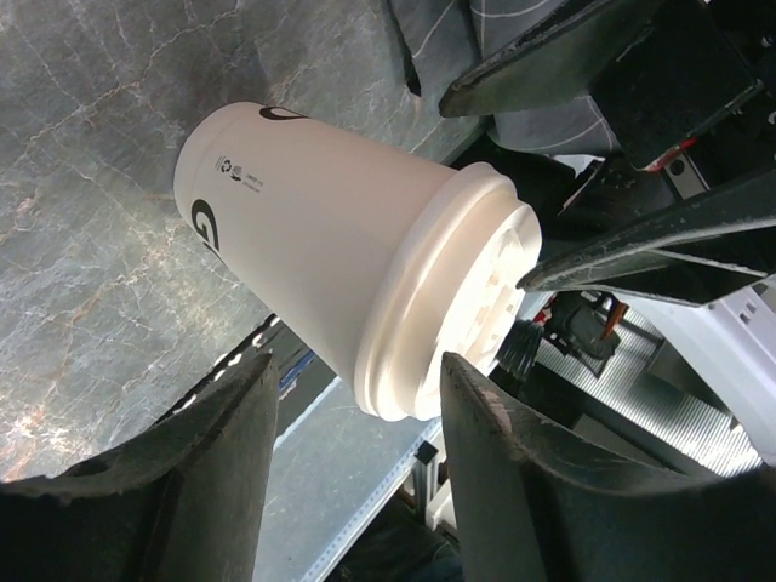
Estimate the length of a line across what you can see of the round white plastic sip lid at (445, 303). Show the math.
Physical span: about 7.8 cm
Edges: (388, 419), (508, 179)
Span in pixels = sqrt((508 - 388)^2 + (419 - 179)^2) = 268 px
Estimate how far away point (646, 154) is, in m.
0.200
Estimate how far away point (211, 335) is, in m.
0.271
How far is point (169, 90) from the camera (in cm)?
18.3
